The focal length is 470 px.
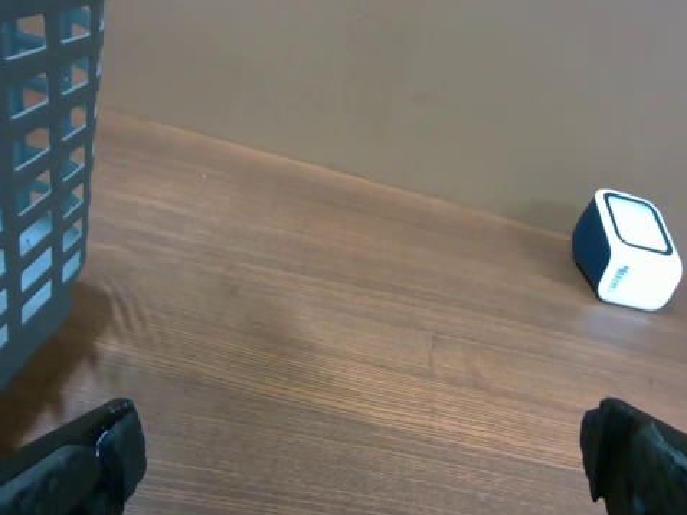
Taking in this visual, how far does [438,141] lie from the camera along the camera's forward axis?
59.1 centimetres

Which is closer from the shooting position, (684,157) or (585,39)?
(585,39)

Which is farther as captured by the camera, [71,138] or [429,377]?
[429,377]

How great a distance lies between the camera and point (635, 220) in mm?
516

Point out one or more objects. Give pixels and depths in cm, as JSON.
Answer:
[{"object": "basket wall", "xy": [9, 202], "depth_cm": 20.0}, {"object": "scanner", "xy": [627, 249], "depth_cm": 48.3}]

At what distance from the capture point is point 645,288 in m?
0.493

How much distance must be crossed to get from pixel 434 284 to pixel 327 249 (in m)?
0.111

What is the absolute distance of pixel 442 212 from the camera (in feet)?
1.957

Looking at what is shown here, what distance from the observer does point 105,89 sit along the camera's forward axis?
2.011ft

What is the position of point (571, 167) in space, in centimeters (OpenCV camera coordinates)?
(29.5, -11.6, 58.6)

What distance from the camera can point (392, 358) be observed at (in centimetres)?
35.9

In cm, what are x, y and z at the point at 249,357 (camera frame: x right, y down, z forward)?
(-6.5, 7.0, 33.1)

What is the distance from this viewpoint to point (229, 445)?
27.3cm

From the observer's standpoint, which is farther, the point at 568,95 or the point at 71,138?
the point at 568,95

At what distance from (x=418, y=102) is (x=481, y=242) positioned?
18.8 cm

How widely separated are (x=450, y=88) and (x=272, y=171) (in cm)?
23.7

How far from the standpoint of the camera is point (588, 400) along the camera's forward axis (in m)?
0.368

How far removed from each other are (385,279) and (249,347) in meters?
0.157
